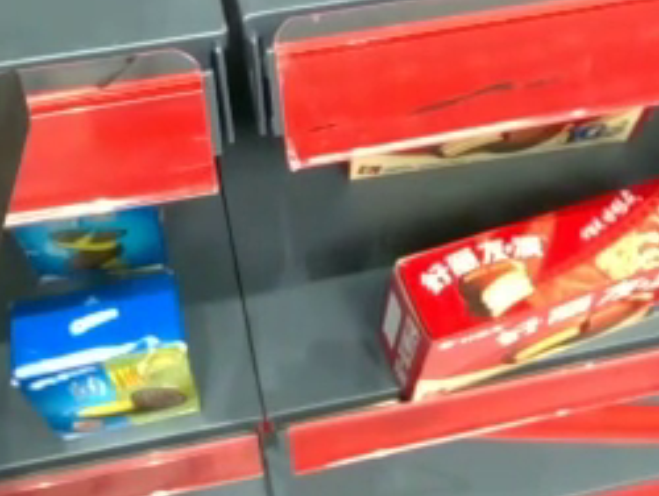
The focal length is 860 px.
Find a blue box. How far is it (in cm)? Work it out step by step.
Location: (104, 378)
Edge pixels: (15, 374), (185, 340)
Size in pixels = sqrt((185 - 15)^2 + (374 - 340)^2) = 173 px
True size: about 9.6 cm
Distance = focal length * true size / size in pixels = 860 * 9.6 / 173 = 47.7 cm
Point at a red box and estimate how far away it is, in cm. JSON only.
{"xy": [560, 278], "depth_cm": 52.4}
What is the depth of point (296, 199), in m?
0.67
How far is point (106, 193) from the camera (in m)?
0.26
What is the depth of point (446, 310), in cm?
51.4
